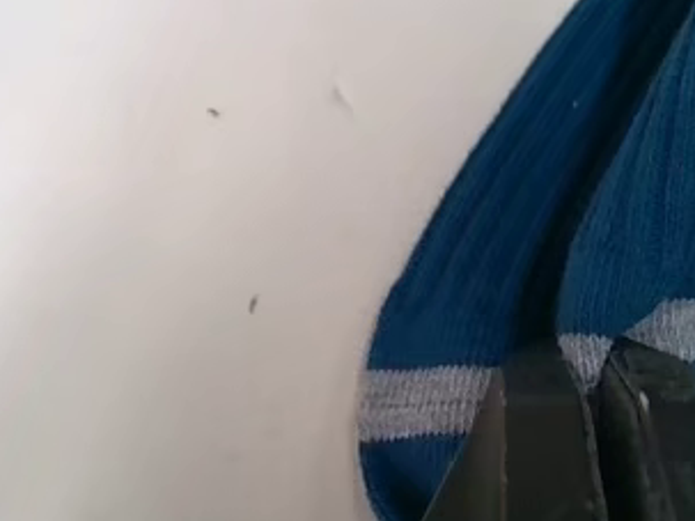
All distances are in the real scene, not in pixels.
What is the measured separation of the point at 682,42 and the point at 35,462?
0.092 meters

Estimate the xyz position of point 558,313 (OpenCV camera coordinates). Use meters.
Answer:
(0.022, 0.006, 0.095)

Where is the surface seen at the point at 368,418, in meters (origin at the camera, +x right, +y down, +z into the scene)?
(0.003, 0.019, 0.110)

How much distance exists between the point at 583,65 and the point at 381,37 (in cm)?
3.1

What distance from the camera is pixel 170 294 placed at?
0.119 meters

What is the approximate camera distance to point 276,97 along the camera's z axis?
0.129 meters

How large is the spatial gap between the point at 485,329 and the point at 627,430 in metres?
0.032

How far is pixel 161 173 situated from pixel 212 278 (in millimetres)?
17

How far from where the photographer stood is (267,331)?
11.6 centimetres

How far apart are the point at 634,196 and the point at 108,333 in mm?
66

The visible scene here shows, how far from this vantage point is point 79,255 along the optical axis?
121 mm

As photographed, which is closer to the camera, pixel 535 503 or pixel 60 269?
pixel 535 503

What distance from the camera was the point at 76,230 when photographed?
12.3 cm

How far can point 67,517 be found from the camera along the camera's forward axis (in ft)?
0.362

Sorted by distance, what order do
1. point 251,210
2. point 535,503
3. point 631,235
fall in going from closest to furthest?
point 535,503
point 631,235
point 251,210

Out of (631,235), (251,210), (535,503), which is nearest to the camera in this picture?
(535,503)

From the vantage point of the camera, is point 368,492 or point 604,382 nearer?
point 604,382

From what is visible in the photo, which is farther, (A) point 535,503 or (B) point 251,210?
(B) point 251,210

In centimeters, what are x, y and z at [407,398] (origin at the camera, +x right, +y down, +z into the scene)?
(0.7, 1.6, 10.7)

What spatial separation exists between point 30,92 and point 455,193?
5.9cm

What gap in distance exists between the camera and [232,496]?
0.110 m

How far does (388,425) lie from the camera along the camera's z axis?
10.8cm

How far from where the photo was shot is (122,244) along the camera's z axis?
4.79 inches
